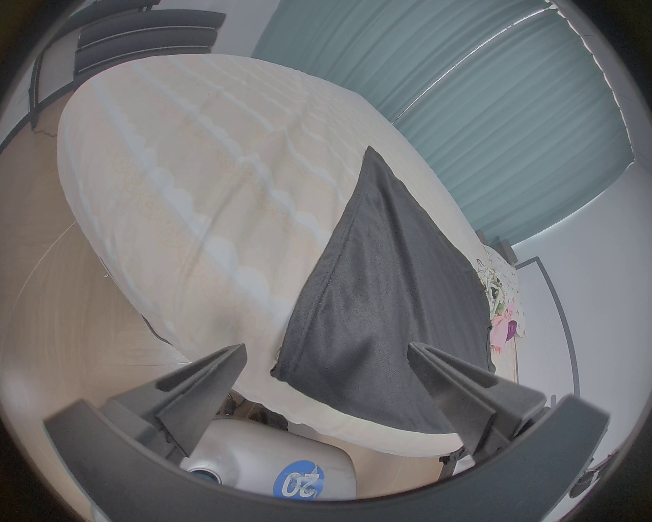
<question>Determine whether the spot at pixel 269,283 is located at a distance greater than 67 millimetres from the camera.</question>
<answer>Yep</answer>
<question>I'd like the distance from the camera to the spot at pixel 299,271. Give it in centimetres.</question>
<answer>13.4 centimetres</answer>
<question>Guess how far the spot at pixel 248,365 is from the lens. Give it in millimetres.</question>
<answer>102 millimetres</answer>
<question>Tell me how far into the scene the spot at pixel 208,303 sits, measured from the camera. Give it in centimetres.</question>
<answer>9.7 centimetres</answer>
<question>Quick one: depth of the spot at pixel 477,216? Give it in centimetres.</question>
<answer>135.8 centimetres</answer>
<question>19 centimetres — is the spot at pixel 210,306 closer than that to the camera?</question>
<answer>Yep</answer>
